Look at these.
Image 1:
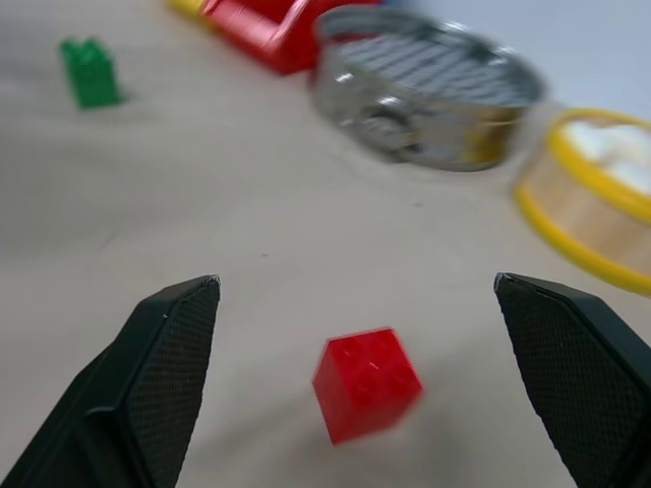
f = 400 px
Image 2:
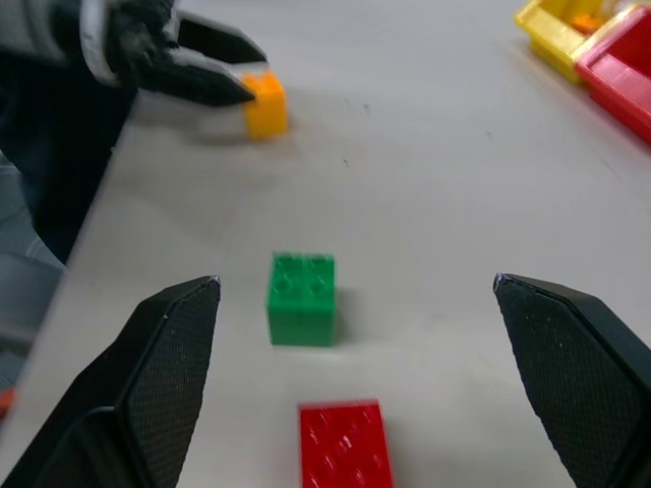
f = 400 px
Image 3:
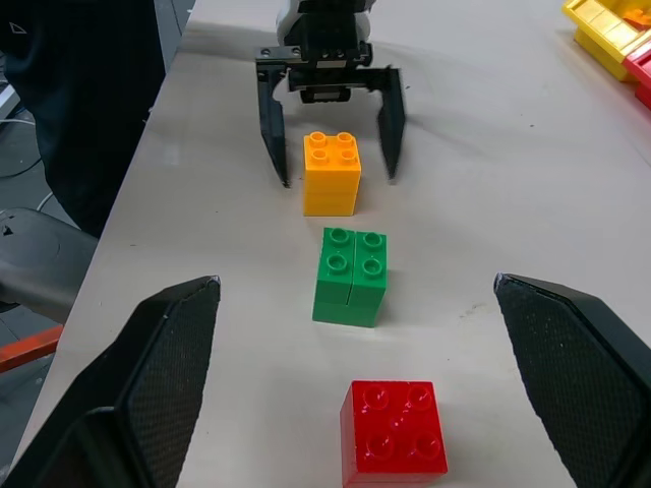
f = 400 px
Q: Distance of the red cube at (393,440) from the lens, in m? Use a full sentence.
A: The picture puts the red cube at (393,440) at a depth of 0.131 m.
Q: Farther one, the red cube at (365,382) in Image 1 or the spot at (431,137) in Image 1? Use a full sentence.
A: Measured from the camera, the farther of the red cube at (365,382) in Image 1 and the spot at (431,137) in Image 1 is the spot at (431,137) in Image 1.
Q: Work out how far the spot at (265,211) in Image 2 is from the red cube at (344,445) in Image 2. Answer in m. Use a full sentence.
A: The 3D distance between the spot at (265,211) in Image 2 and the red cube at (344,445) in Image 2 comes to 0.155 m.
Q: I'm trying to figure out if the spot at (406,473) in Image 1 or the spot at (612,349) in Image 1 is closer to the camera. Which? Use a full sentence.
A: Comparing the spot at (406,473) in Image 1 and the spot at (612,349) in Image 1, the smaller distance from the camera belongs to the spot at (612,349) in Image 1.
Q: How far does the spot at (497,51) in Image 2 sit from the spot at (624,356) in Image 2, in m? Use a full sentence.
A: The straight-line distance between the spot at (624,356) in Image 2 and the spot at (497,51) in Image 2 is 0.481 m.
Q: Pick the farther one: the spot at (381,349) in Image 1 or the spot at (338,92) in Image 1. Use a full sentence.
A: Between the spot at (381,349) in Image 1 and the spot at (338,92) in Image 1, the object deeper in the scene is the spot at (338,92) in Image 1.
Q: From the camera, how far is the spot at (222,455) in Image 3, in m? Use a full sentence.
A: The distance between the lens and the spot at (222,455) in Image 3 is 0.153 m.
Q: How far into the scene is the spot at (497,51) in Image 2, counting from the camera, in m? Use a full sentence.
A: Relative to the camera, the spot at (497,51) in Image 2 sits at a depth of 0.452 m.
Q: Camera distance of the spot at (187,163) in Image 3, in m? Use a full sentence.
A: The range from the camera to the spot at (187,163) in Image 3 is 0.259 m.
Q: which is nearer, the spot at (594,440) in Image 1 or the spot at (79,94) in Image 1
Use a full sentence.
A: Of the spot at (594,440) in Image 1 and the spot at (79,94) in Image 1, nearest the camera position is the spot at (594,440) in Image 1.
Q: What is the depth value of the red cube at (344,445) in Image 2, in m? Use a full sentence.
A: The distance between the camera and the red cube at (344,445) in Image 2 comes out to 0.139 m.
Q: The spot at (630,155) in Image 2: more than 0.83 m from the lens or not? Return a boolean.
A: false
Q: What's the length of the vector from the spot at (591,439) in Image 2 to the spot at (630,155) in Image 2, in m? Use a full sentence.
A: A straight line from the spot at (591,439) in Image 2 to the spot at (630,155) in Image 2 would be 0.355 m long.
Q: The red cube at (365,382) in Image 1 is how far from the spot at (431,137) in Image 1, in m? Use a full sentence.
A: The straight-line distance between the spot at (431,137) in Image 1 and the red cube at (365,382) in Image 1 is 0.256 m.
